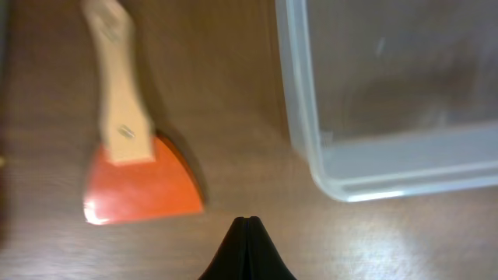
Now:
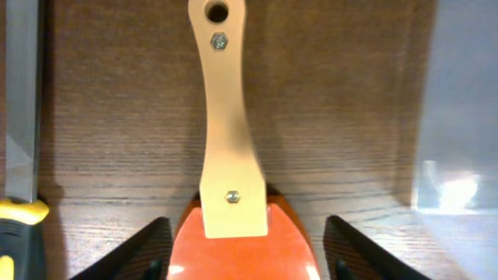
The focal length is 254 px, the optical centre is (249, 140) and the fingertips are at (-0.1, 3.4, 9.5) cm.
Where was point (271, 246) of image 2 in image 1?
[159, 170]
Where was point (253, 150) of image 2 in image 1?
[139, 101]
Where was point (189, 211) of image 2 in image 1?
[97, 147]
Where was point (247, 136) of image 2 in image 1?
[135, 92]
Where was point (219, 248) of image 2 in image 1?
[121, 172]
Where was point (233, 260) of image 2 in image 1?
[132, 180]
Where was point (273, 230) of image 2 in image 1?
[160, 159]
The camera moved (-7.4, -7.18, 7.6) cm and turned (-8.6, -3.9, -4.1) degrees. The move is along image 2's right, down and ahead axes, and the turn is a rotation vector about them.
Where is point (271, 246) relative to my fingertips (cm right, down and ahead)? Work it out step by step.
In image 1: (159, 170)
Lens distortion: small
With the camera's turn undone = (159, 170) rotated by (8.6, 3.9, 4.1) degrees = (178, 126)
Disparity in y = 126 - 246 = -120 px
Pixels from centre = 126 - 140 = -14 px
Depth = (focal length * move down - pixels from centre * move ahead) / disparity = (254 * (-7.18) - (-14) * 7.6) / (-120) = (-1823.72 - (-106.4)) / (-120) = -1717.32 / (-120) = 14.3 cm
Right of the camera = (x - centre x) * depth / focal length = (271 - 249) * 14.3 / 254 = 1.2 cm
Down from the camera = (y - centre y) * depth / focal length = (246 - 140) * 14.3 / 254 = 6.0 cm
From the fingertips = (right, down, depth) - fingertips = (1.2, 6.0, 14.3) - (-0.1, 3.4, 9.5) = (1.3, 2.6, 4.8) cm
Between the fingers? no
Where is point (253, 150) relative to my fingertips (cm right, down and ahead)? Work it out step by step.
In image 1: (139, 101)
Lens distortion: small
With the camera's turn undone = (139, 101) rotated by (8.6, 3.9, 4.1) degrees = (160, 55)
Disparity in y = 55 - 150 = -95 px
Pixels from centre = 55 - 140 = -85 px
Depth = (focal length * move down - pixels from centre * move ahead) / disparity = (254 * (-7.18) - (-85) * 7.6) / (-95) = (-1823.72 - (-646)) / (-95) = -1177.72 / (-95) = 12.4 cm
Right of the camera = (x - centre x) * depth / focal length = (253 - 249) * 12.4 / 254 = 0.2 cm
Down from the camera = (y - centre y) * depth / focal length = (150 - 140) * 12.4 / 254 = 0.5 cm
From the fingertips = (right, down, depth) - fingertips = (0.2, 0.5, 12.4) - (-0.1, 3.4, 9.5) = (0.3, -2.9, 2.9) cm
Between the fingers? no
